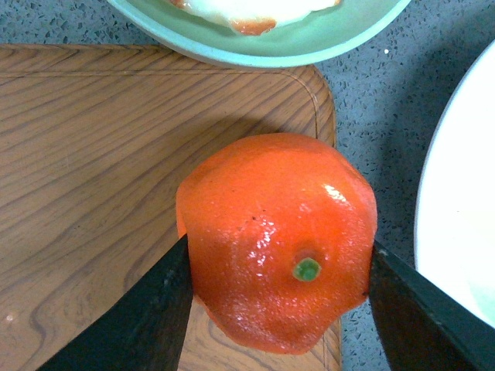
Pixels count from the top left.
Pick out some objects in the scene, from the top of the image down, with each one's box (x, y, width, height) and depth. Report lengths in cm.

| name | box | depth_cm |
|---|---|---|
| green bowl | [108, 0, 302, 68] | 11.0 |
| white plate | [415, 41, 80, 286] | 14.9 |
| wooden cutting board | [0, 45, 341, 326] | 12.5 |

